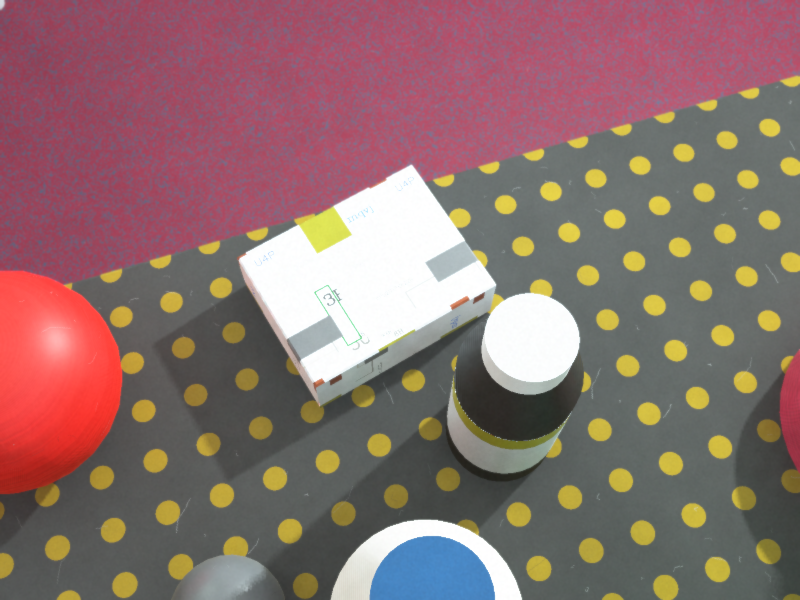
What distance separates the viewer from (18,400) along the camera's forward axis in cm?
34.4

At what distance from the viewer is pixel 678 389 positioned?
422mm

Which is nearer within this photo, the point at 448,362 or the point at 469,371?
the point at 469,371

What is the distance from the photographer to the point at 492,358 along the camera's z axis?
313mm

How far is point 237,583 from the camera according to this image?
1.152 feet

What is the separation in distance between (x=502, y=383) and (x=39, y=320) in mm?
166

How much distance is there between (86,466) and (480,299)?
0.175 meters

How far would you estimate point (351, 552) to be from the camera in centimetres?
39.5

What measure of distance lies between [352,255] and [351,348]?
0.041 m

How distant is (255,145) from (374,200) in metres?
0.879

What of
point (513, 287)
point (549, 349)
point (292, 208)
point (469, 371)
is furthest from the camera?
point (292, 208)

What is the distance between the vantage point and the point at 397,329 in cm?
40.1

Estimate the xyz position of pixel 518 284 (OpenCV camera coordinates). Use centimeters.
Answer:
(5.2, -0.7, 44.1)

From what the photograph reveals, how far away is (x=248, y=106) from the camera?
1.294 meters

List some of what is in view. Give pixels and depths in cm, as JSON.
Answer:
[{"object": "box", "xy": [367, 284], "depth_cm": 40.8}]

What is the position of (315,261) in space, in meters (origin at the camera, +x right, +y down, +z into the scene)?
(-0.035, -0.016, 0.412)

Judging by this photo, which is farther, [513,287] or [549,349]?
[513,287]

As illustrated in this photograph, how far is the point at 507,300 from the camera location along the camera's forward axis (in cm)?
32.1
